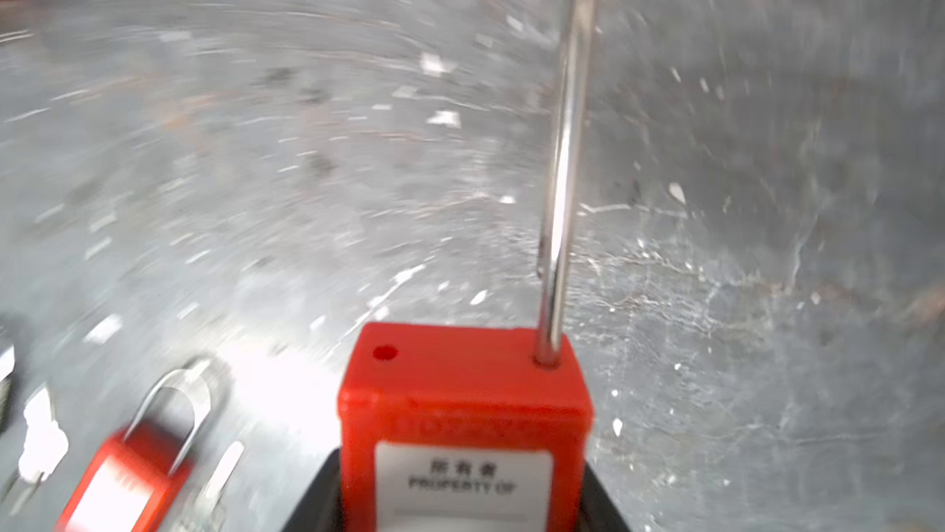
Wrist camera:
[request] Counting pixel columns from the left edge, does the padlock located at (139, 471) come before the middle column? Answer in JSON.
[reply] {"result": "yes"}
[request] Pulling the padlock to centre it in the picture: is the leading edge its right or left side? Answer in JSON.
[reply] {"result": "right"}
